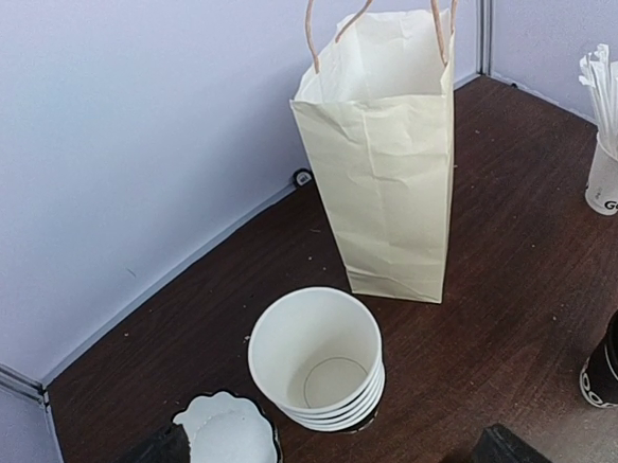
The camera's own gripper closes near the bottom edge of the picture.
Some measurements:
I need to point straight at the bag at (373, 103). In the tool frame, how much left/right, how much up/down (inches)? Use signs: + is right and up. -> +1.0, +3.7
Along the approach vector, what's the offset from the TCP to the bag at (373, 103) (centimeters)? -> 17.4
